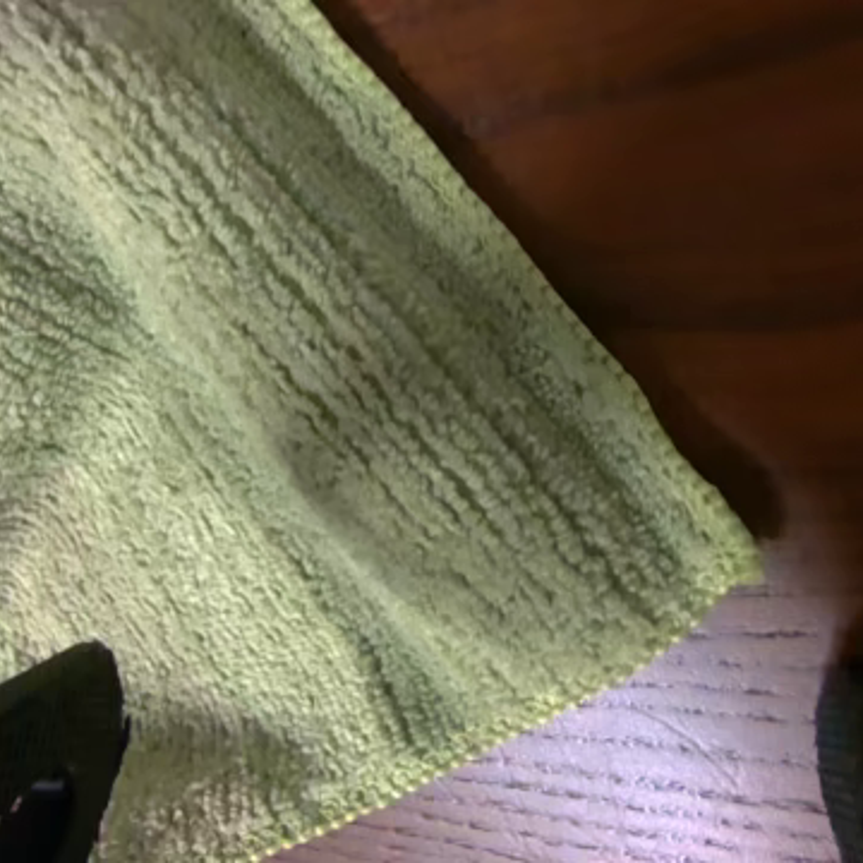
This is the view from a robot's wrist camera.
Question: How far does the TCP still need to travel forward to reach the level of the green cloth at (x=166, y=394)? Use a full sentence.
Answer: The approach depth from the fingertips to the green cloth at (x=166, y=394) is about 4.6 cm.

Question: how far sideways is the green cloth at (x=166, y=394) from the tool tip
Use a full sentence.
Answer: With respect to the gripper tips, the lateral displacement of the green cloth at (x=166, y=394) is 4.9 cm left.

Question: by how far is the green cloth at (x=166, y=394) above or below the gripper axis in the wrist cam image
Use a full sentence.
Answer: The end-effector-frame vertical offset from the gripper line to the green cloth at (x=166, y=394) comes out to 2.3 cm up.

